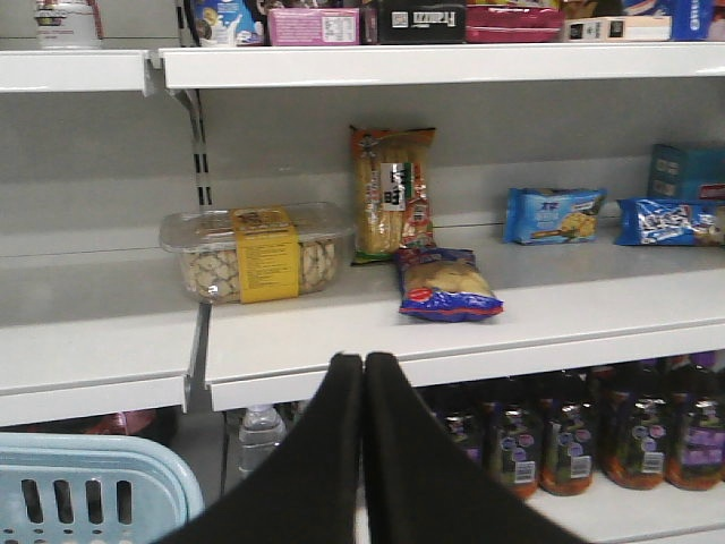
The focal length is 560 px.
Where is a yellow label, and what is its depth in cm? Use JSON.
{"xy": [267, 248], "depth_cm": 66.2}
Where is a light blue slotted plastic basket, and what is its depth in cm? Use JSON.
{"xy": [71, 487], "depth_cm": 31.5}
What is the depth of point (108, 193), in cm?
81.3
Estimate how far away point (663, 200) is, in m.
0.87
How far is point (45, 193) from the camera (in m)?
0.80
